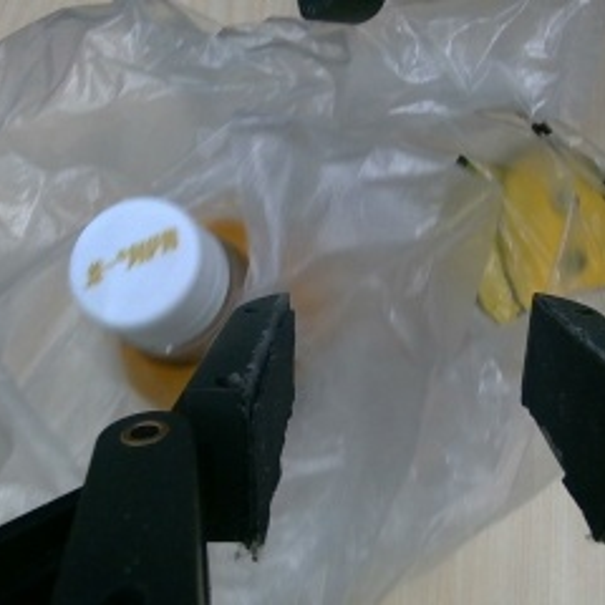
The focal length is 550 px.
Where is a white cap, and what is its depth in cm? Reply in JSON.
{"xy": [149, 263], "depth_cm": 11.2}
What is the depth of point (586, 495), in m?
0.081
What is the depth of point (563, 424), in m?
0.089
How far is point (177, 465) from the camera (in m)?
0.062
